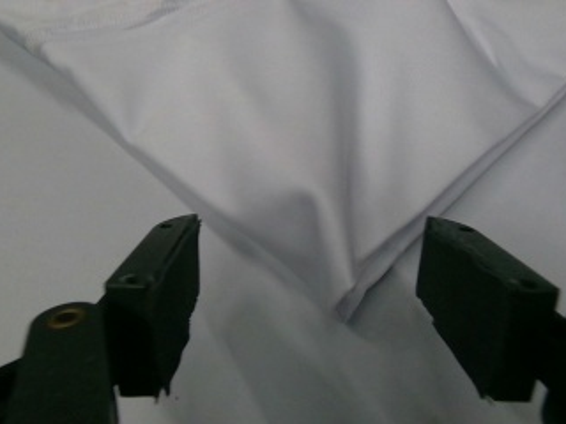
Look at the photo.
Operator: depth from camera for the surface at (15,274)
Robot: 123 millimeters.
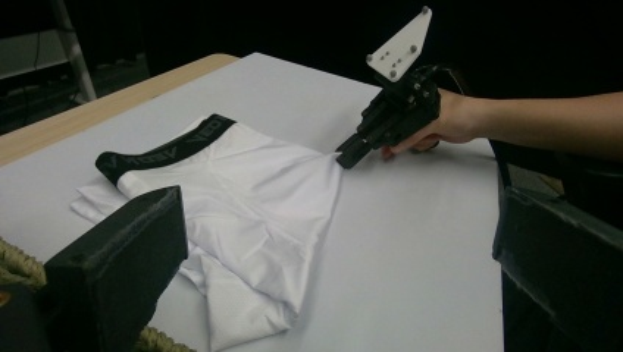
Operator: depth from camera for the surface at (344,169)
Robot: 396 millimeters.
